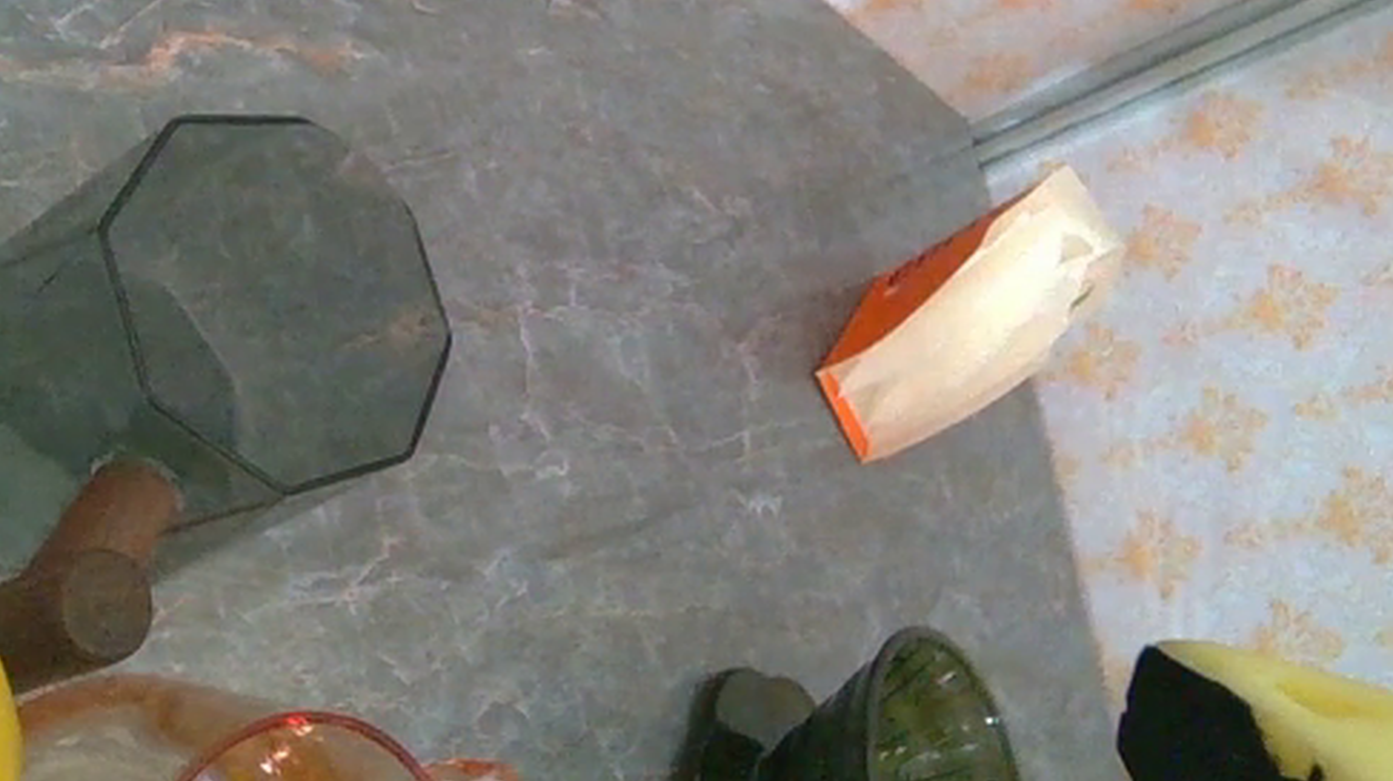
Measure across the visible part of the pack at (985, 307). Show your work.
Actual span ≈ 17.3 cm
Opposite edges: (831, 406), (1108, 229)
Span in pixels = √((1108 - 831)² + (406 - 229)²) = 329 px
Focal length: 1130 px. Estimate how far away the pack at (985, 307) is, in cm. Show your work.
Depth = focal length · actual span / span in pixels = 1130 · 17.3 / 329 = 59.4 cm
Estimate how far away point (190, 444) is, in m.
0.207
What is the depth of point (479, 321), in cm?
40.8
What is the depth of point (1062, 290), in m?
0.555
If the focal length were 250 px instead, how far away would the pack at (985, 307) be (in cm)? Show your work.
Depth = focal length · actual span / span in pixels = 250 · 17.3 / 329 = 13.1 cm
